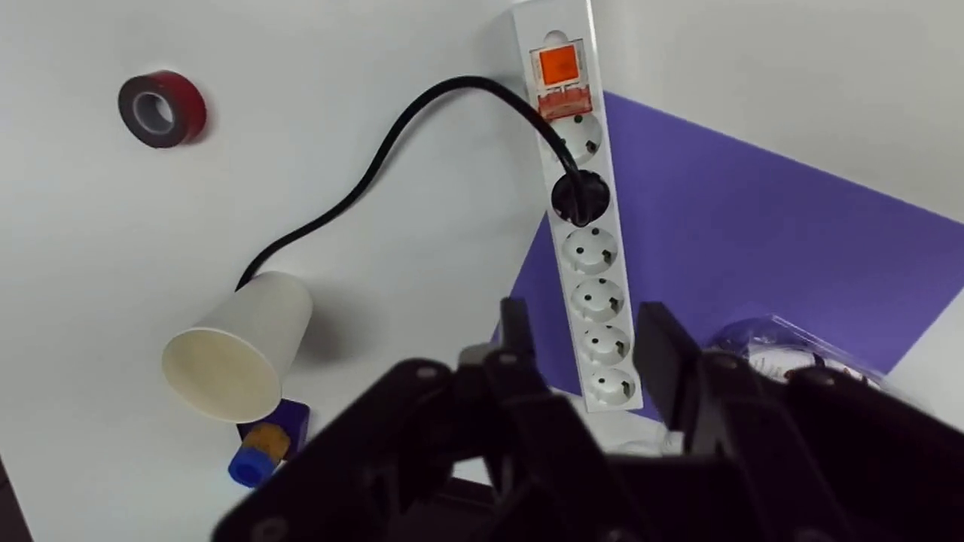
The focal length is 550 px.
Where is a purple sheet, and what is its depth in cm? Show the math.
Pixel: (758, 235)
Opposite edges: (737, 319), (795, 162)
Span in the image = sqrt((795 - 737)^2 + (319 - 162)^2) = 167 px
Physical span ≈ 13.7 cm
Depth = focal length * physical span / span in the image = 550 * 13.7 / 167 = 45.1 cm
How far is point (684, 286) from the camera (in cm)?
46.1
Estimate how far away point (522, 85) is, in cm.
39.1
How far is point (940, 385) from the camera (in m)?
0.487
